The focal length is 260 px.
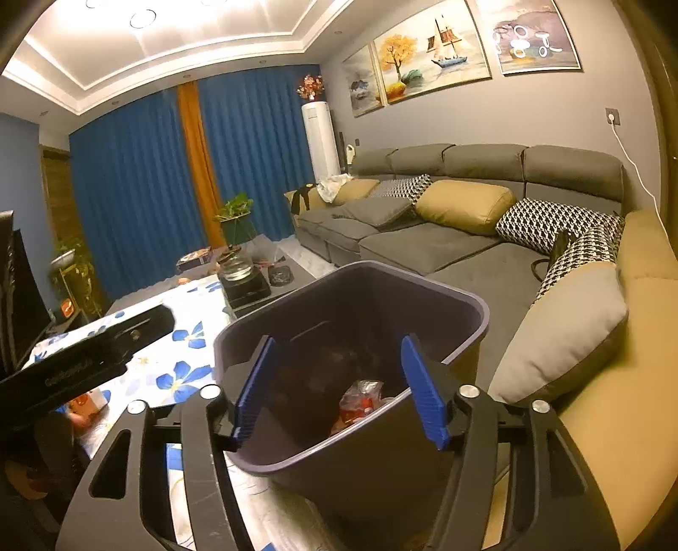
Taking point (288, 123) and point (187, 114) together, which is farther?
point (288, 123)

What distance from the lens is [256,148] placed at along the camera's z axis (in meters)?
2.988

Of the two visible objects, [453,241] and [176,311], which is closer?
[176,311]

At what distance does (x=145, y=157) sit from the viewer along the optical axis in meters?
2.359

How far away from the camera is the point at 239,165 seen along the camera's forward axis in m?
2.962

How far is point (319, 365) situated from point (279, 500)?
23.3 centimetres

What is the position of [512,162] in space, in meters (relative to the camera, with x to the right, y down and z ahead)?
(1.035, -0.683, 1.187)

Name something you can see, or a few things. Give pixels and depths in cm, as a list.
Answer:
- bin (351, 305): 37.7 cm
- wrappers (360, 399): 36.2 cm

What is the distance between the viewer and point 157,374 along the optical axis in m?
0.301

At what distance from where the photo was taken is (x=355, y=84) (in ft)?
8.065

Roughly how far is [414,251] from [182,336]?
109.7 centimetres

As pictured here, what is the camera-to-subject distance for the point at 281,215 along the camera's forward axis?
341.3 centimetres

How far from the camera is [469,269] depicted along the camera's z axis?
96.0 cm

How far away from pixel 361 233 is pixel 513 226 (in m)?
0.928

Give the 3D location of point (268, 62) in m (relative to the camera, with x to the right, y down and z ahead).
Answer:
(-0.904, -2.819, 2.501)

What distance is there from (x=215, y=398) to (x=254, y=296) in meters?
0.992

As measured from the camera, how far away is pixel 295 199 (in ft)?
8.875

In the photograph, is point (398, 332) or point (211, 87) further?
point (211, 87)
